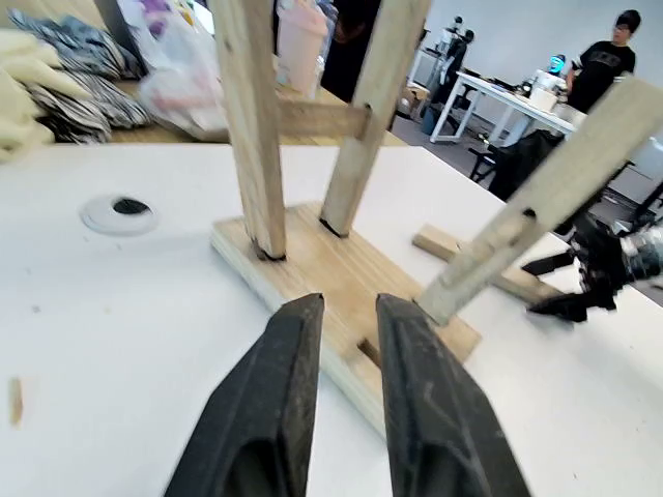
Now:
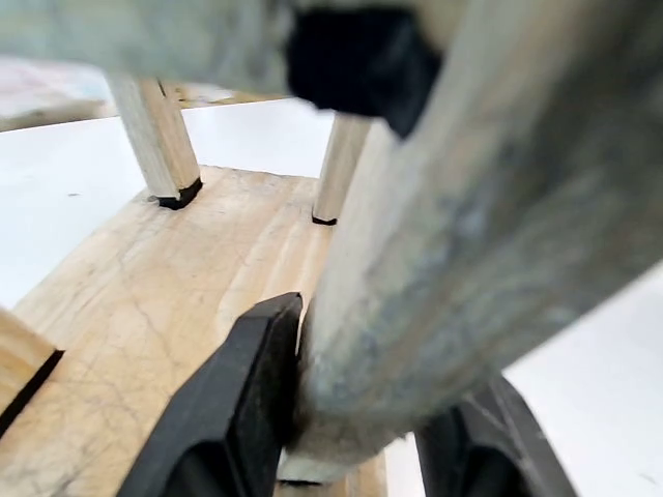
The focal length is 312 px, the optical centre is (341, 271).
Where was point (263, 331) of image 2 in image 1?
on the gripper
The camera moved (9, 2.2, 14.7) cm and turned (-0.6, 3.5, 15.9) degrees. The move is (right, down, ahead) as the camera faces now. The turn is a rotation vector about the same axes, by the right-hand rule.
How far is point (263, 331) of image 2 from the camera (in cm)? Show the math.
In image 1: it moves with the camera, so can't triangulate
Depth ≈ 6.7 cm
